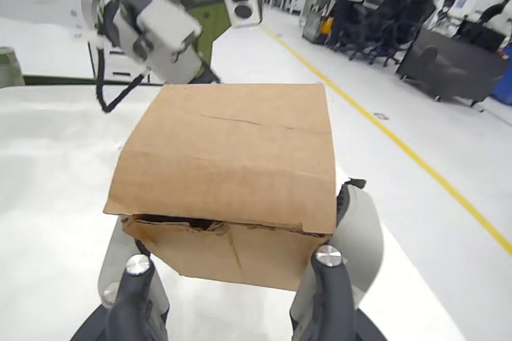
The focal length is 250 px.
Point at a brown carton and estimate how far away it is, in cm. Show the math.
Location: (225, 174)
Edge pixels: (110, 187), (335, 187)
Size in the image = 335 - 110 = 225 px
Actual size ≈ 7.5 cm
Distance = focal length * actual size / size in the image = 250 * 7.5 / 225 = 8.3 cm
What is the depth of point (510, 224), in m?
1.34
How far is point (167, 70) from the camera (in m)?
0.22
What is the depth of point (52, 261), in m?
0.24
